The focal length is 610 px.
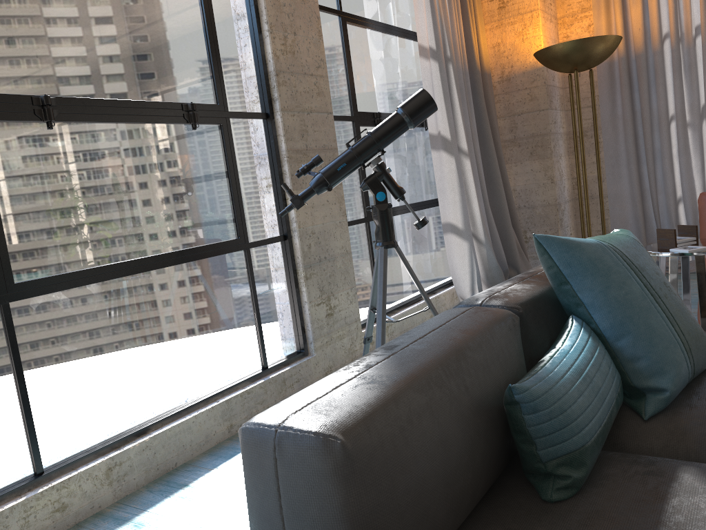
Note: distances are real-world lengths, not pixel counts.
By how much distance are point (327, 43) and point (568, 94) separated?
2835 mm

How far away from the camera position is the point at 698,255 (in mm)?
2324

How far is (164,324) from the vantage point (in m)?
2.54

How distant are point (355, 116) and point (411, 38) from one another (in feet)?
3.44

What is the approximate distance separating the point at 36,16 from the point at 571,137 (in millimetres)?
4593

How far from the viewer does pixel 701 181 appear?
4.80 meters

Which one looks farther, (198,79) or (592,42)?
(592,42)

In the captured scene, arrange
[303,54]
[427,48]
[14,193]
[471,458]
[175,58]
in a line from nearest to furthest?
[471,458] → [14,193] → [175,58] → [303,54] → [427,48]

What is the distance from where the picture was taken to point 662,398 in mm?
1469

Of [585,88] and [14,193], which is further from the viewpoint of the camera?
[585,88]

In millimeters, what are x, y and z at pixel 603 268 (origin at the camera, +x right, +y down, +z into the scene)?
(651, 8, 1588)

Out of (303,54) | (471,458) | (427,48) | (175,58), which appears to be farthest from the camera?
(427,48)

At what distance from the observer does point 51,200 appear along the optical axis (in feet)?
7.09

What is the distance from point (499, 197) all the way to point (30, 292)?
3537 mm

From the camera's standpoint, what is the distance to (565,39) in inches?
213

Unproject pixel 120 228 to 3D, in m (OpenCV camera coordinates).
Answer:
(-0.91, -0.14, 2.39)

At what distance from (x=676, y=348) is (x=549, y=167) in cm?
388

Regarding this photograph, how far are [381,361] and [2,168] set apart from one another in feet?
5.18

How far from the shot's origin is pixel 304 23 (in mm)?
3275

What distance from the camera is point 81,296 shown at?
7.35 feet

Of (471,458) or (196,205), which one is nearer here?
(471,458)

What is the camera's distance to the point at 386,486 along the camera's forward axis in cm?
92

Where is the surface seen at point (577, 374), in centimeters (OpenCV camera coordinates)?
(48, 23, 130)
